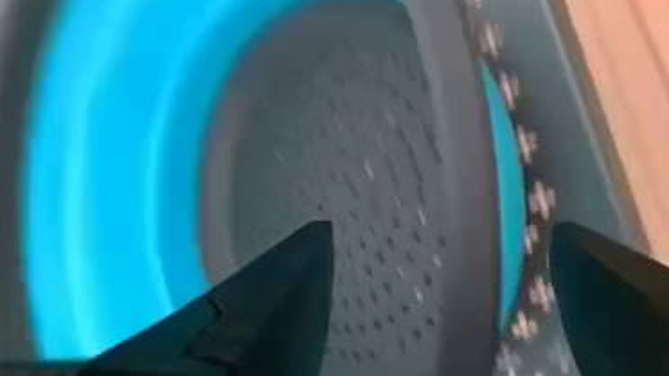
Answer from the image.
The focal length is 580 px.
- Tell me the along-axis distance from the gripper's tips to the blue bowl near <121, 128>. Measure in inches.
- approx. 3.9 inches
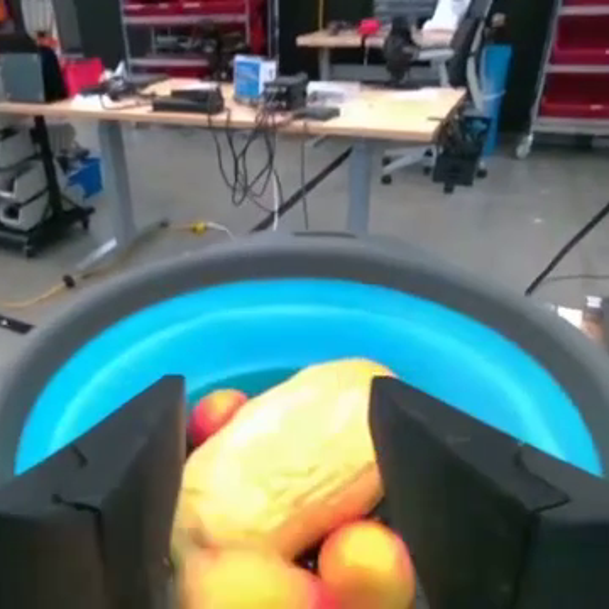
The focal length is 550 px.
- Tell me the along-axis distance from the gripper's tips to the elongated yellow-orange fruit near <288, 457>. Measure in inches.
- approx. 2.3 inches
